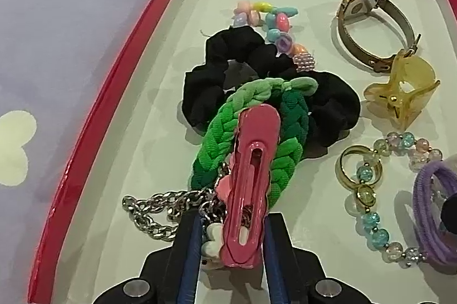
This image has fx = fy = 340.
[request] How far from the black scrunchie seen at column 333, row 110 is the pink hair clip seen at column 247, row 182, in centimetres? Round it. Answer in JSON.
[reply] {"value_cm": 6}
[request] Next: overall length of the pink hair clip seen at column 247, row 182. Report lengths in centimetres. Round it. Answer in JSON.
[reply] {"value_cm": 6}
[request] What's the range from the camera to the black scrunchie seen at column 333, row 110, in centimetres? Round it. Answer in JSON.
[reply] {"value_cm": 16}
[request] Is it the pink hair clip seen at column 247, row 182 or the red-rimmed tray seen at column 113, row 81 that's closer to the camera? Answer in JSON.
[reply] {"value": "pink hair clip"}
